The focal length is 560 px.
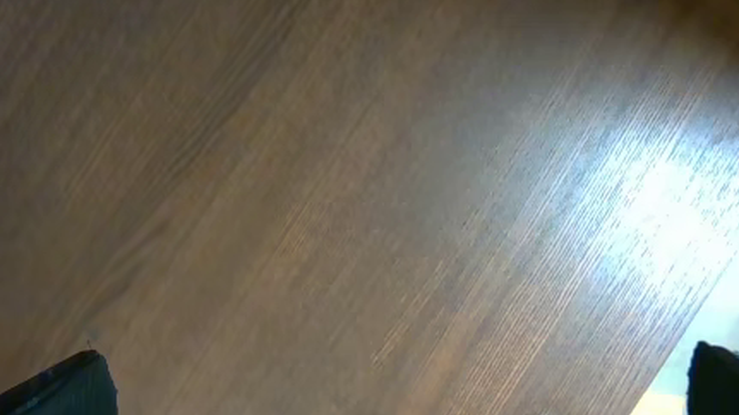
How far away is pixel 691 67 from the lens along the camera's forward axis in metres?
0.42

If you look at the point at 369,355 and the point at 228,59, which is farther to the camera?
the point at 369,355

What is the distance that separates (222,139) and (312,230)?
94 millimetres

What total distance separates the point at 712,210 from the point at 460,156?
209 mm

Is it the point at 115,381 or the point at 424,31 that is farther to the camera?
the point at 424,31

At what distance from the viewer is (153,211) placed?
406mm

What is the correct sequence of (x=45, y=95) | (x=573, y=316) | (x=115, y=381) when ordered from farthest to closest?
(x=573, y=316), (x=45, y=95), (x=115, y=381)

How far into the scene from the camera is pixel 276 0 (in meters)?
0.40

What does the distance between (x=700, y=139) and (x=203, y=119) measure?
0.38 m

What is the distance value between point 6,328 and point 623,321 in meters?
0.47

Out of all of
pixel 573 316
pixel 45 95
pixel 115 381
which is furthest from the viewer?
pixel 573 316

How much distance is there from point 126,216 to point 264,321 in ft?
0.41

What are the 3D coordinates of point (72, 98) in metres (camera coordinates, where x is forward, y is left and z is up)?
(0.394, 0.211, 0.078)

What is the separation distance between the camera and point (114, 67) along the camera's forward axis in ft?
1.29

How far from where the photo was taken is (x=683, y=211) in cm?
43.4

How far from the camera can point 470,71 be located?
16.19 inches

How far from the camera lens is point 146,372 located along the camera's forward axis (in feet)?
1.37

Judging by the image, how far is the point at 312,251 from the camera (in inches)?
16.43

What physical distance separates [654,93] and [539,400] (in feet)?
0.84

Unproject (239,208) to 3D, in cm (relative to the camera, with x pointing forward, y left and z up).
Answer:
(41.0, 9.5, 0.0)

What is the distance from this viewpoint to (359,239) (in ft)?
1.38

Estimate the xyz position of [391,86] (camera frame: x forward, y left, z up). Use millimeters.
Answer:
(408, -16, 90)
